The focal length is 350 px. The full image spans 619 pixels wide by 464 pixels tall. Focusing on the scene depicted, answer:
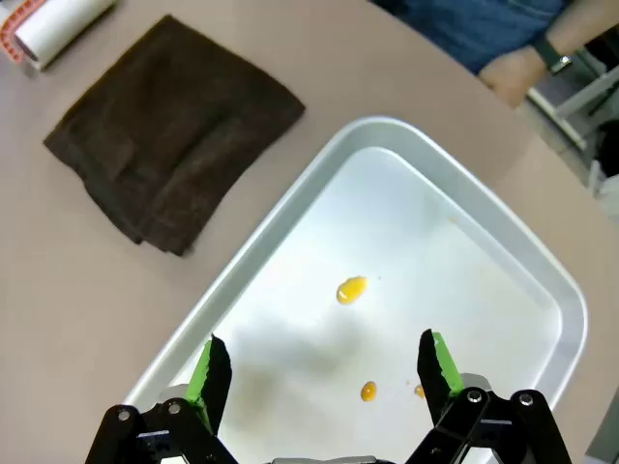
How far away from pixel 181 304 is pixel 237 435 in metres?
0.10

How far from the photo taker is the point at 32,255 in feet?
0.74

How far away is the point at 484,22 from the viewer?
355 mm

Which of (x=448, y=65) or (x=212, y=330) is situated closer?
(x=212, y=330)

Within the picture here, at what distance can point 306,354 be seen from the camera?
0.24 meters

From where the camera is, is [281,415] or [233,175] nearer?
[281,415]

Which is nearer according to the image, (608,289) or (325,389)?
(325,389)

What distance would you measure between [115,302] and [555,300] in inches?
15.04

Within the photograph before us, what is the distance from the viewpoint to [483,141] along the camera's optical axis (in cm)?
29.9

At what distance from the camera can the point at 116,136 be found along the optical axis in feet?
0.79

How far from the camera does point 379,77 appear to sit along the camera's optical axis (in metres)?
0.29

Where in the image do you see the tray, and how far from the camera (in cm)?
(463, 280), 26.9 cm

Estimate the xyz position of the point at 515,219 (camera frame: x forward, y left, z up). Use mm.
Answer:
(265, -174, 16)

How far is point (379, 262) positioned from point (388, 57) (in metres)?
0.20

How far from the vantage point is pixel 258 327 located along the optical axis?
0.24 meters

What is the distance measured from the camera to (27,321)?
0.710ft

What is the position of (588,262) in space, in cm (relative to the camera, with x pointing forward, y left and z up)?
(29.6, -30.0, -2.5)

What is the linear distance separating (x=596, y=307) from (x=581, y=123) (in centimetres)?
145.8
